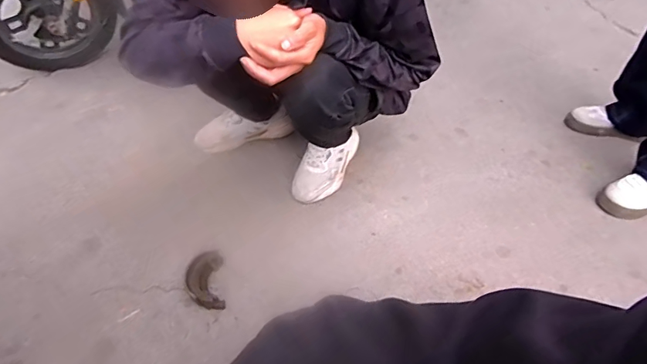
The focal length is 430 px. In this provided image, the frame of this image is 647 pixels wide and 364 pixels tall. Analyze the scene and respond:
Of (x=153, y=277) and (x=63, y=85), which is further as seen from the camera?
(x=63, y=85)

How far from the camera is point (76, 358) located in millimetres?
759

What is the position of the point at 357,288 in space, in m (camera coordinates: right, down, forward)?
(0.071, 0.218, 0.889)

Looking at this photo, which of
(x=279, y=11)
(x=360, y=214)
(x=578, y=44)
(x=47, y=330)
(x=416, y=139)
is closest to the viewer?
(x=279, y=11)

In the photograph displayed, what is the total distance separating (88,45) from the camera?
1298 millimetres

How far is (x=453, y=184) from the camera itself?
1096 millimetres

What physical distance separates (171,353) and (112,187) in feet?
1.538

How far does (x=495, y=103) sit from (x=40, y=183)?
127.8 centimetres

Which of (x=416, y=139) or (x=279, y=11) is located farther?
(x=416, y=139)

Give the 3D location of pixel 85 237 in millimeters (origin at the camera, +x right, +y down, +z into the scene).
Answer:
(-513, 121, 932)

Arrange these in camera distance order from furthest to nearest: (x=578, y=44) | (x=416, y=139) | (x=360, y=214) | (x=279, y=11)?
(x=578, y=44)
(x=416, y=139)
(x=360, y=214)
(x=279, y=11)

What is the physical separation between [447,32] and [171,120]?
3.158 feet

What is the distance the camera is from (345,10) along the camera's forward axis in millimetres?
702

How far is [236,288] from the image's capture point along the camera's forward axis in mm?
870

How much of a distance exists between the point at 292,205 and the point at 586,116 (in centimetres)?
88.2

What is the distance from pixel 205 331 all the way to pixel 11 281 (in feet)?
1.290

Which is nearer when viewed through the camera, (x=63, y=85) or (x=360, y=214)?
(x=360, y=214)

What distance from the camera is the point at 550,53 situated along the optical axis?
1.583 metres

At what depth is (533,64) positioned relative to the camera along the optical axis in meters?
1.532

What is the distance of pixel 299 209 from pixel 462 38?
0.918m

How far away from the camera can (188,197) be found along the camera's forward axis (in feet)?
3.354

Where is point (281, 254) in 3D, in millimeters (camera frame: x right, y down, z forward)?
(-91, 158, 936)

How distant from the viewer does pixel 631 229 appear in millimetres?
1002
